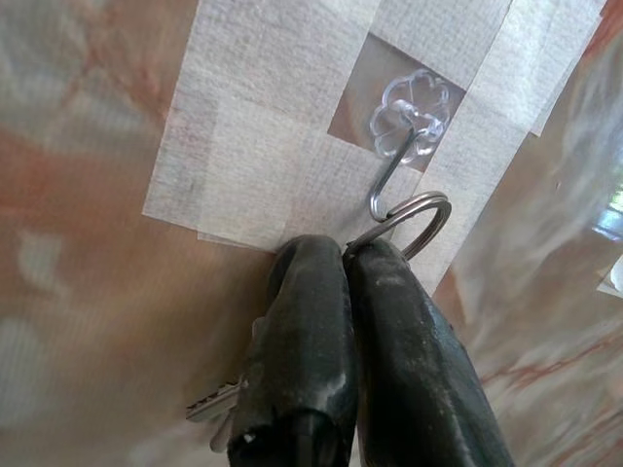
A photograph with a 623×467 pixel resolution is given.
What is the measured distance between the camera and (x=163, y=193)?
0.272 ft

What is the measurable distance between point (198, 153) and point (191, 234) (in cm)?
1.9

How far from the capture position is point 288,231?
0.332ft

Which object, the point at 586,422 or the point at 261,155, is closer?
the point at 261,155

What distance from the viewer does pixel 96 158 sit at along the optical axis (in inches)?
2.92

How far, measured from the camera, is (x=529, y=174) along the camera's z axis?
0.130 meters

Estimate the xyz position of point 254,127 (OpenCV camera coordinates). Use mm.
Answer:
(-12, -22, 85)

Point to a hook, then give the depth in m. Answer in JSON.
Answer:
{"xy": [408, 125], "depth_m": 0.101}

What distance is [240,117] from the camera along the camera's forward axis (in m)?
0.082

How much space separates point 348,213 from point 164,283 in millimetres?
50

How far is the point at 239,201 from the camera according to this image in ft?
0.300

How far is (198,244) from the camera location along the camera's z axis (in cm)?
9.2

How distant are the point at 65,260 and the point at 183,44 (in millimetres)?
50

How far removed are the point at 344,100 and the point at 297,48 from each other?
0.053ft

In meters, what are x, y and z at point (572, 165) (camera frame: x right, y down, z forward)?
(0.093, -0.022, 0.139)

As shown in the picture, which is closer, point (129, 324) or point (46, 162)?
point (46, 162)

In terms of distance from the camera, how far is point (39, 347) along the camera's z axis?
0.089 metres
